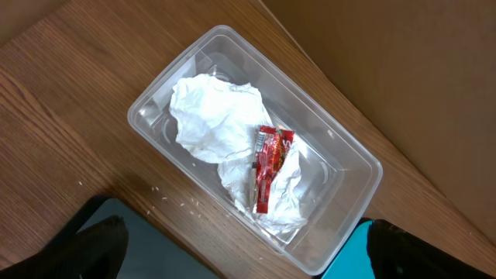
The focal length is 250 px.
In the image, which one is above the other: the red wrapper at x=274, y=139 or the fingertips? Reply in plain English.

The red wrapper at x=274, y=139 appears above the fingertips in the image.

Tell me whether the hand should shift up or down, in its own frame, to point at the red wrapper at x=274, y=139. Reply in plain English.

You'd move down.

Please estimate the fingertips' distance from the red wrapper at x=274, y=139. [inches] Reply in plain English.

12 inches away.

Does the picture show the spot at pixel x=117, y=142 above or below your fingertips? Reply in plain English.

The spot at pixel x=117, y=142 appears above the fingertips in the picture.

